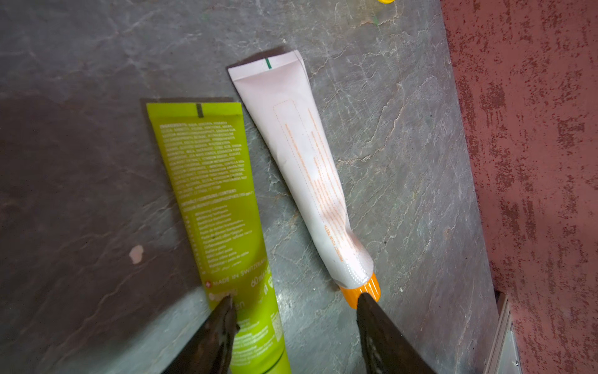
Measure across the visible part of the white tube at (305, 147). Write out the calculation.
True size: about 16.9 cm
Endpoints: (262, 59), (379, 294)
Size in the image = sqrt((379 - 262)^2 + (294 - 59)^2) = 263 px
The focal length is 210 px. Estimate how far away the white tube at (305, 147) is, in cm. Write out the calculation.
Distance from the camera = focal length * true size / size in the image = 210 * 16.9 / 263 = 13.5 cm
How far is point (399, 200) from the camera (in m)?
0.23
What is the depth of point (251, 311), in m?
0.11
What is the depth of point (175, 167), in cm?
10.0
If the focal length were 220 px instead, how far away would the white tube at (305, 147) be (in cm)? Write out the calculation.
Distance from the camera = focal length * true size / size in the image = 220 * 16.9 / 263 = 14.1 cm
